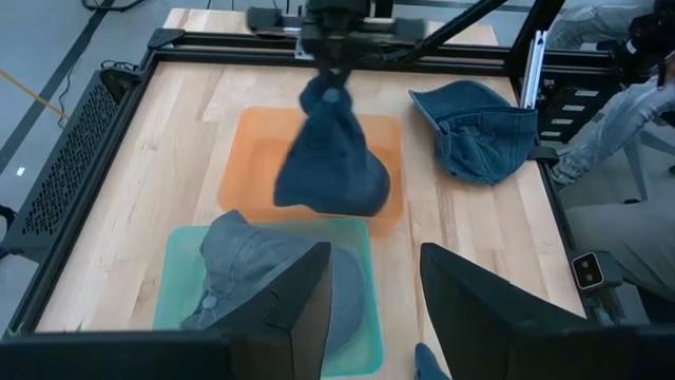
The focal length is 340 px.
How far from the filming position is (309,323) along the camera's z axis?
0.072m

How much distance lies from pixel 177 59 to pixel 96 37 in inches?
78.50

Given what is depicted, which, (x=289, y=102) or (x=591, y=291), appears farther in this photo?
(x=289, y=102)

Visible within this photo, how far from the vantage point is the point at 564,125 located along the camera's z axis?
0.808 metres

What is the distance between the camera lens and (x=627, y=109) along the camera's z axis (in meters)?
1.142

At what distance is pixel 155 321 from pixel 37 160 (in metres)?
1.765

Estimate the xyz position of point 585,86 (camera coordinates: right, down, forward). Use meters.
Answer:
(0.522, -0.228, 0.717)

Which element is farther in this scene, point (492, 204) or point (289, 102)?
point (289, 102)

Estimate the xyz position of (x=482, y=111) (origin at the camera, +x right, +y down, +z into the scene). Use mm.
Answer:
(256, -148, 611)

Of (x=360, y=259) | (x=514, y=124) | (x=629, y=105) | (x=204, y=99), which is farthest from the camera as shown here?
(x=629, y=105)

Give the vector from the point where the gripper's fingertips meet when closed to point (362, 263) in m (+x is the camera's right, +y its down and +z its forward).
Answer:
(0.019, 0.071, 0.331)

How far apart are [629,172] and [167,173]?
192.5 cm

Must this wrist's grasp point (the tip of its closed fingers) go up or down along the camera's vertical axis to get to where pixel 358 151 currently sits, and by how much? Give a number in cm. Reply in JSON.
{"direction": "up", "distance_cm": 7.2}

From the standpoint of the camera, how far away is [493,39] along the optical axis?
76.2cm

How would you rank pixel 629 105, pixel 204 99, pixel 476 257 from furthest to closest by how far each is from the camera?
pixel 629 105
pixel 204 99
pixel 476 257

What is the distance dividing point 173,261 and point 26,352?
425mm

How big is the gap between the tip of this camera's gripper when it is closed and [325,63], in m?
0.300

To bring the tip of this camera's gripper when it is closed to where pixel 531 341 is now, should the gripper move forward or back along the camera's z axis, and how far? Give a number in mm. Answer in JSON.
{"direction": "back", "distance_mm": 57}

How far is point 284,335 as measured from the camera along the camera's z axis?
5.6 centimetres

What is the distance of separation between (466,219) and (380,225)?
15.6 centimetres

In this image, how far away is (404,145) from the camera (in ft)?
1.989

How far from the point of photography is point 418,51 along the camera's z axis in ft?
2.215

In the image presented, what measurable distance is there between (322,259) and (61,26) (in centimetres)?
294.5

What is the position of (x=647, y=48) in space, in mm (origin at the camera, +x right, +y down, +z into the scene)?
(598, -283, 659)

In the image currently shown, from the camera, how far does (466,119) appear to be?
619mm

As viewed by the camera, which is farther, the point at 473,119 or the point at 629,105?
the point at 629,105

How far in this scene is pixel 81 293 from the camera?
0.453 m
